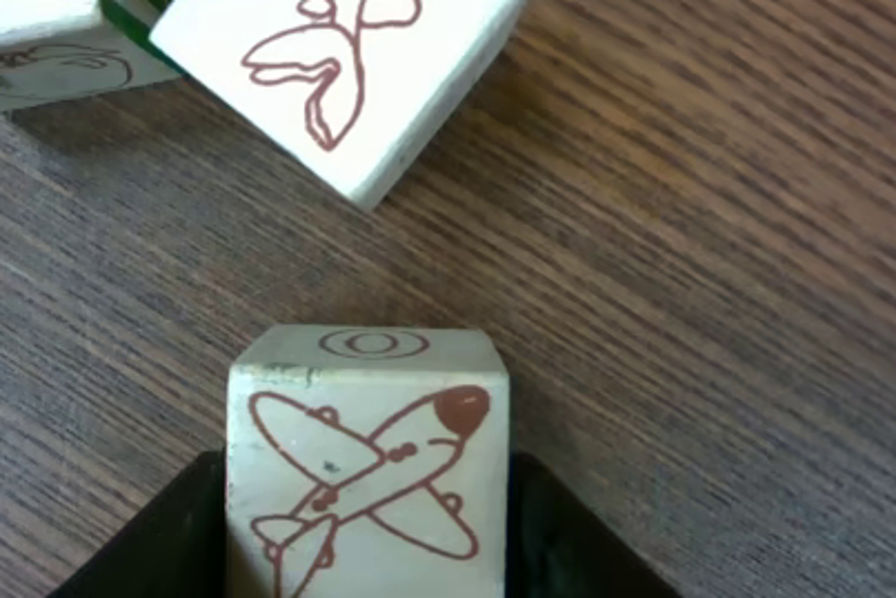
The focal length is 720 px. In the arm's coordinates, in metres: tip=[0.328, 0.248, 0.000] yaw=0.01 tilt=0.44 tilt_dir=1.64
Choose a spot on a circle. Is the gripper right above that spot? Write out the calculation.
Circle: pixel (367, 345)
Where the gripper would land: (367, 486)
Gap right in the picture ~ 0.000 m
Gap up in the picture ~ 0.019 m
Picture right, in the arm's axes = (cos(yaw), sin(yaw)) = (cos(0.01), sin(0.01)) = (1.000, 0.010)
Picture up, in the arm's axes = (-sin(yaw), cos(yaw)) = (-0.010, 1.000)
Move = gap right * picture right + gap up * picture up = 0.000 * (1.000, 0.010) + 0.019 * (-0.010, 1.000) = (0.000, 0.019) m
Goal = tip + move = (0.328, 0.248) + (0.000, 0.019) = (0.328, 0.267) m
Length of the move = sqrt(0.000**2 + 0.019**2) = 0.019 m
Lined up (within 0.02 m)? 0.019 < 0.02, so yes
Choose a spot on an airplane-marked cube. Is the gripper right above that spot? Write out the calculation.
Airplane-marked cube: pixel (367, 405)
Where the gripper would land: (367, 486)
Gap right in the picture ~ 0.000 m
Gap up in the picture ~ 0.015 m
Picture right, in the arm's axes = (cos(yaw), sin(yaw)) = (cos(0.01), sin(0.01)) = (1.000, 0.010)
Picture up, in the arm's axes = (-sin(yaw), cos(yaw)) = (-0.010, 1.000)
Move = gap right * picture right + gap up * picture up = 0.000 * (1.000, 0.010) + 0.015 * (-0.010, 1.000) = (0.000, 0.015) m
Goal = tip + move = (0.328, 0.248) + (0.000, 0.015) = (0.328, 0.263) m
Length of the move = sqrt(0.000**2 + 0.015**2) = 0.015 m
Lined up (within 0.02 m)? 0.015 < 0.02, so yes
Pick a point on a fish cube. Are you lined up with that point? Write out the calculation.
Fish cube: pixel (343, 14)
Where the gripper would land: (367, 486)
Gap right in the picture ~ -0.002 m
Gap up in the picture ~ 0.057 m
Picture right, in the arm's axes = (cos(yaw), sin(yaw)) = (cos(0.01), sin(0.01)) = (1.000, 0.010)
Picture up, in the arm's axes = (-sin(yaw), cos(yaw)) = (-0.010, 1.000)
Move = gap right * picture right + gap up * picture up = -0.002 * (1.000, 0.010) + 0.057 * (-0.010, 1.000) = (-0.003, 0.057) m
Goal = tip + move = (0.328, 0.248) + (-0.003, 0.057) = (0.325, 0.305) m
Length of the move = sqrt((-0.003)**2 + 0.057**2) = 0.057 m
Lined up (within 0.02 m)? 0.057 >= 0.02, so no
